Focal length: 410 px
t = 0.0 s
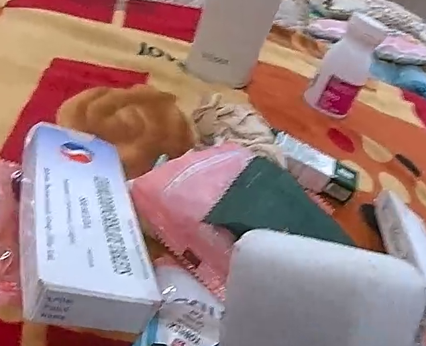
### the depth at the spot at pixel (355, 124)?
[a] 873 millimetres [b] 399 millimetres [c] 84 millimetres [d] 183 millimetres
[b] 399 millimetres

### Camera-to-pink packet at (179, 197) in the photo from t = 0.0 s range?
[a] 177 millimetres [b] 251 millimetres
[a] 177 millimetres

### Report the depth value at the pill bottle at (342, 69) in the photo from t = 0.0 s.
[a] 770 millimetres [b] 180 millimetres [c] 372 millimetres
[c] 372 millimetres

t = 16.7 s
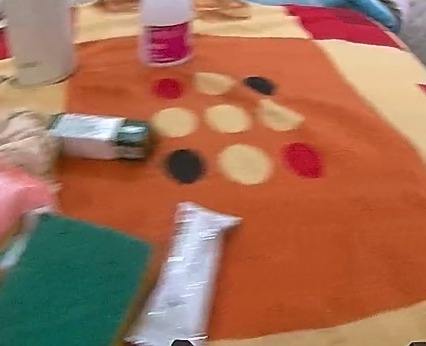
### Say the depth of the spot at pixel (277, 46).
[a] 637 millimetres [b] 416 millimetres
[b] 416 millimetres

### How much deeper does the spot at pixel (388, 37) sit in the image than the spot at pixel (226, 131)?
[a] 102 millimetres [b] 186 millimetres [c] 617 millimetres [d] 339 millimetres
[b] 186 millimetres

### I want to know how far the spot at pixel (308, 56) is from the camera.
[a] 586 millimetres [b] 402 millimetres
[b] 402 millimetres

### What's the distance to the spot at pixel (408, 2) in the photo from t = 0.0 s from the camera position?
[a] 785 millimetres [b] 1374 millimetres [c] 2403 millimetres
[b] 1374 millimetres

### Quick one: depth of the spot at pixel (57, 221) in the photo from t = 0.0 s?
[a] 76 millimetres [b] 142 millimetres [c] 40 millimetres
[b] 142 millimetres

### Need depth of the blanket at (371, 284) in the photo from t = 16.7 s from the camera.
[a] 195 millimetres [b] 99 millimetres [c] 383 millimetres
[a] 195 millimetres

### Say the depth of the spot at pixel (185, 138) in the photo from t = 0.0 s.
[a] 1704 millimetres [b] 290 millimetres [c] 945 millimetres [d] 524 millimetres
[b] 290 millimetres

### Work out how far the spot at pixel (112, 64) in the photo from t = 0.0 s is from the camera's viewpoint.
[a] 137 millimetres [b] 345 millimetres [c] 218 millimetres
[b] 345 millimetres

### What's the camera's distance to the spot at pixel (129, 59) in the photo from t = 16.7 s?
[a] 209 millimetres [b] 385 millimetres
[b] 385 millimetres

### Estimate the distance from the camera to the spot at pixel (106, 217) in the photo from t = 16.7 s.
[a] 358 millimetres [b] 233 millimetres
[b] 233 millimetres

